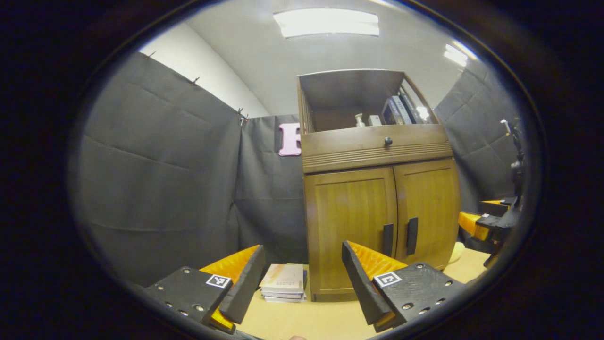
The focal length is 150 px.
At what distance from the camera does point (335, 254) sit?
29.2 cm

